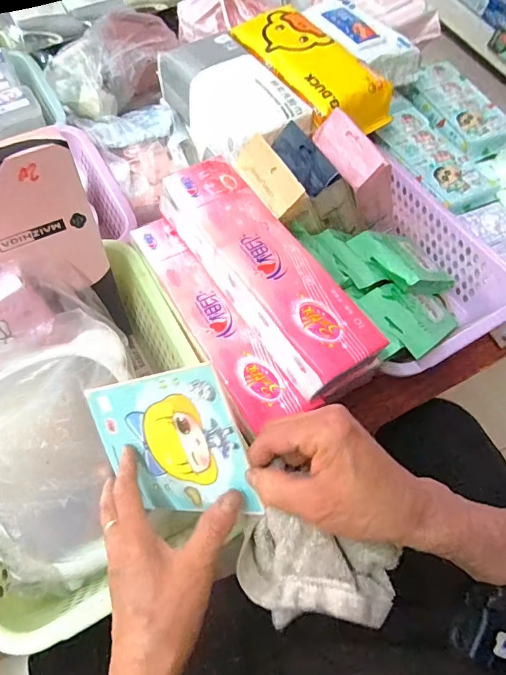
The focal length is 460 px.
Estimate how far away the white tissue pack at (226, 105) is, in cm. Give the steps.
Edge pixels: (196, 155), (311, 110)
Actual size ≈ 16.1 cm
Size in the image = √((311 − 196)² + (155 − 110)²) = 123 px
Depth = focal length × actual size ÷ size in the image = 460 × 16.1 ÷ 123 = 60.2 cm
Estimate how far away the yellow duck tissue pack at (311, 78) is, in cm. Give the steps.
Edge pixels: (246, 20), (384, 126)
Actual size ≈ 22.2 cm
Size in the image = √((384 − 246)² + (126 − 20)²) = 174 px
Depth = focal length × actual size ÷ size in the image = 460 × 22.2 ÷ 174 = 58.7 cm
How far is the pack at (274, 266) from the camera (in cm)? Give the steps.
Edge pixels: (172, 173), (356, 381)
Actual size ≈ 27.2 cm
Size in the image = √((356 − 172)² + (381 − 173)²) = 278 px
Depth = focal length × actual size ÷ size in the image = 460 × 27.2 ÷ 278 = 45.0 cm
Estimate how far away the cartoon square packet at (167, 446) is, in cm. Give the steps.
Edge pixels: (86, 391), (263, 512)
Actual size ≈ 16.3 cm
Size in the image = √((263 − 86)² + (512 − 391)²) = 214 px
Depth = focal length × actual size ÷ size in the image = 460 × 16.3 ÷ 214 = 35.0 cm
